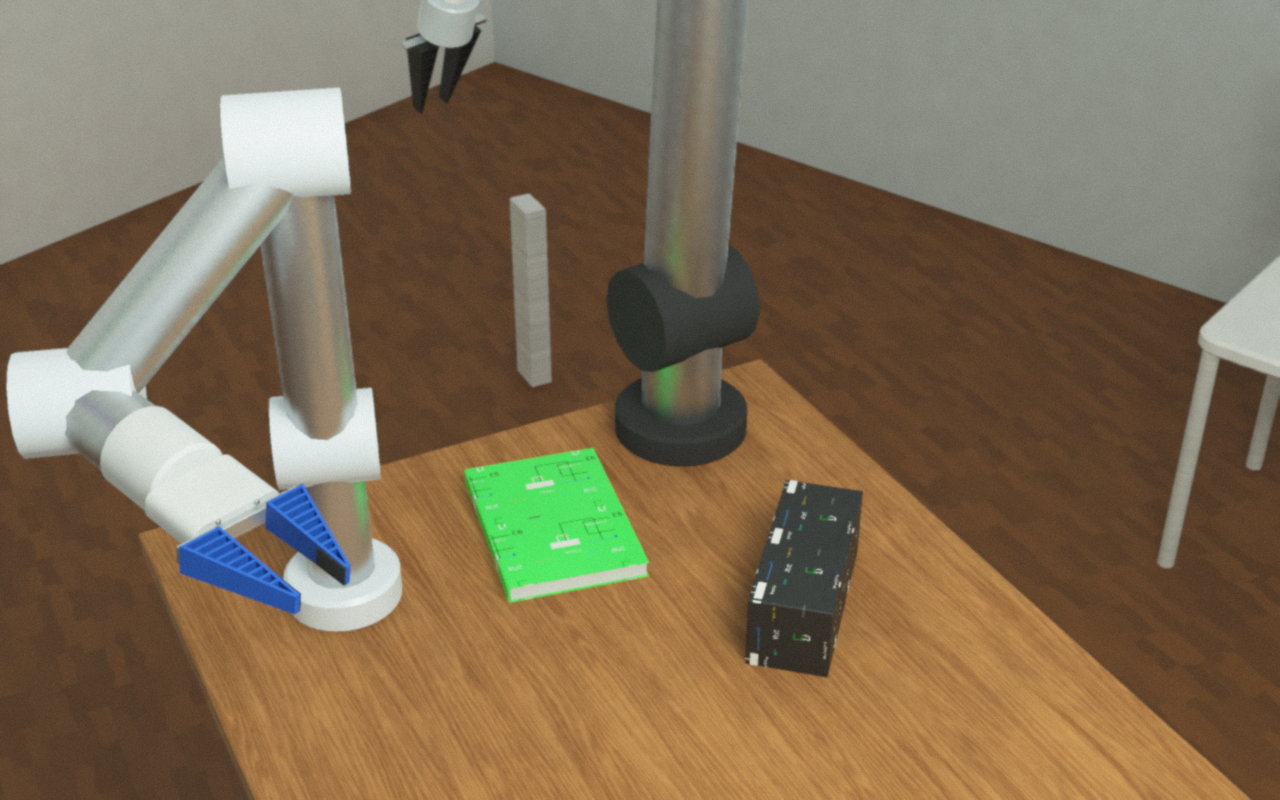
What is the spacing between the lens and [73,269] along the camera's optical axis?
3.781 m

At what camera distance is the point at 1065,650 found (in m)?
1.487

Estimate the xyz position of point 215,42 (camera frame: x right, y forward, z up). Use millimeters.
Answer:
(-1032, 4050, 869)

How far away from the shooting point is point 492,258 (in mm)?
3827

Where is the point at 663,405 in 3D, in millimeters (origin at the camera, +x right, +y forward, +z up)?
(24, 1721, -6)

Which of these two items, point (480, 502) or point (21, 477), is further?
point (21, 477)

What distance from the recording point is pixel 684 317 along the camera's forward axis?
1637 mm

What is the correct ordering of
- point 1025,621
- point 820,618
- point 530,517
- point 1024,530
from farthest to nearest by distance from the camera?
point 1024,530
point 530,517
point 1025,621
point 820,618

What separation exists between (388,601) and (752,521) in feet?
1.213

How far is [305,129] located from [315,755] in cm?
51.7

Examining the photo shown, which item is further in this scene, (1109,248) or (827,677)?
(1109,248)

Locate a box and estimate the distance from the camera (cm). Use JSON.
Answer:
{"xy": [803, 579], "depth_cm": 145.5}

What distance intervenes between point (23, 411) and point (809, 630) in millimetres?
661

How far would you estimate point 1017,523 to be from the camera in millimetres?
2982

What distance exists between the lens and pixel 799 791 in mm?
1344

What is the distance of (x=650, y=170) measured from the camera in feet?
5.243

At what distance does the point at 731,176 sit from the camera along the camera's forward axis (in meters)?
1.591

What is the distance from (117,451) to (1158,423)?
2.482 metres
